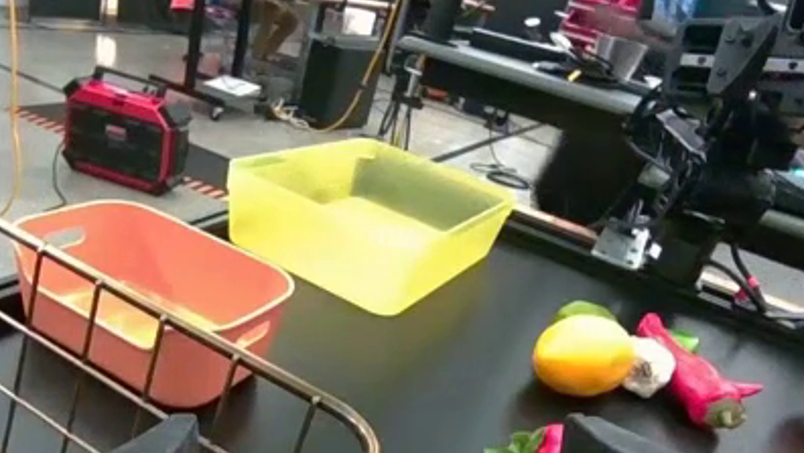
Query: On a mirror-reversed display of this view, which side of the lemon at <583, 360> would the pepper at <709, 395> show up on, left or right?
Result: left
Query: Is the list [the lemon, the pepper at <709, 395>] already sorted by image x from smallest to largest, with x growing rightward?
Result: yes
